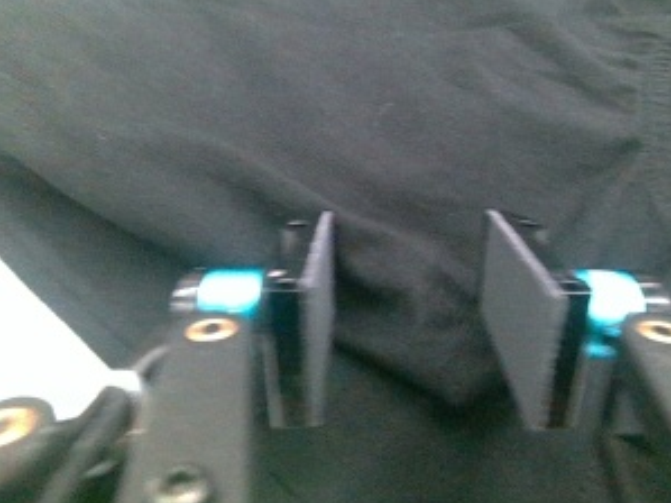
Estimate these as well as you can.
Distance from the shirt @ x=339, y=113 to the spot at x=261, y=55 in centimetres? Digits only.
3.1
What's the distance to the shirt @ x=339, y=113 from the camera position in centimetres? Digits only.
13.0
Distance of the spot at x=443, y=23 from the lens in centimetres? Digits only.
15.8
How far does the camera sit from the spot at x=185, y=41 in centimetres? Digits only.
14.2
Depth of the spot at x=111, y=97 from the viewer in centimetres? Digits only.
12.8
camera to the spot at x=557, y=138 distance pls
Use centimetres. Digits only.
12.6
Need depth of the spot at x=521, y=140 from the camera. Use centimetres. Digits only.
12.6
